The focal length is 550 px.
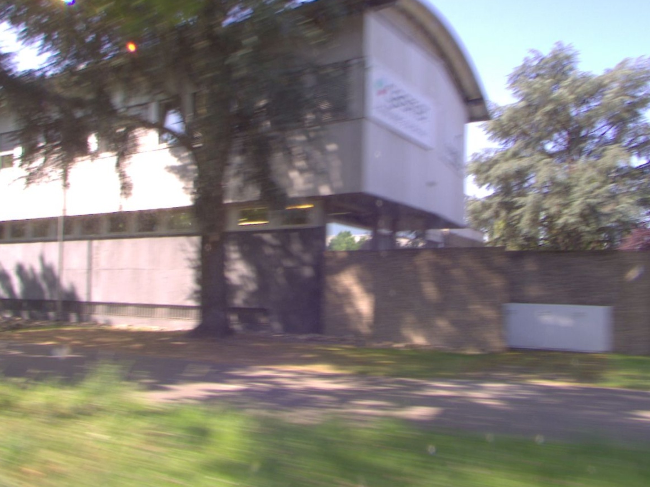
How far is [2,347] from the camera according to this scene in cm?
1255

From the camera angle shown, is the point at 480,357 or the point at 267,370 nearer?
the point at 267,370

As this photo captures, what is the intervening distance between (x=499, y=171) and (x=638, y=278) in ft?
79.3

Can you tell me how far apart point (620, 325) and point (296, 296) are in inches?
327

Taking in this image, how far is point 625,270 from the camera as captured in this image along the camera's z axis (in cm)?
1280

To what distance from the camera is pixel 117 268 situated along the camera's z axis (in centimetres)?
1951

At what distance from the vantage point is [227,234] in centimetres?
1384

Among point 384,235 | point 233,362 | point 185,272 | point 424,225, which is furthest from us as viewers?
point 424,225

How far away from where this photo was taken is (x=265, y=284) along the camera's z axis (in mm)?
16135

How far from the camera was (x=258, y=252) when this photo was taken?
16.4 m

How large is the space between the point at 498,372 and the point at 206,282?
23.7 ft

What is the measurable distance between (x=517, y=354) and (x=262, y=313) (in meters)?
7.29

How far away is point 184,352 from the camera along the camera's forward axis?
1172cm

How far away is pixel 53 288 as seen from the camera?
2128cm

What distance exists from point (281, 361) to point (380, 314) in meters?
4.20

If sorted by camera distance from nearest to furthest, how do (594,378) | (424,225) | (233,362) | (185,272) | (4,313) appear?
1. (594,378)
2. (233,362)
3. (185,272)
4. (424,225)
5. (4,313)

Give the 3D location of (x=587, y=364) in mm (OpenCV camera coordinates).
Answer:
(5381, 2401, 10994)

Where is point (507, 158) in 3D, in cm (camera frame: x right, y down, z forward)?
(1288, -577, 3864)

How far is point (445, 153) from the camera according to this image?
1872 centimetres

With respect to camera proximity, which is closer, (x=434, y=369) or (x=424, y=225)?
(x=434, y=369)

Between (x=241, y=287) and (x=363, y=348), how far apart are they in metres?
4.89

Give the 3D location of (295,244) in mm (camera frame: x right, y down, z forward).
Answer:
(-827, 48, 15716)

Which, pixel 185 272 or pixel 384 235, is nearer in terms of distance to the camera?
pixel 185 272
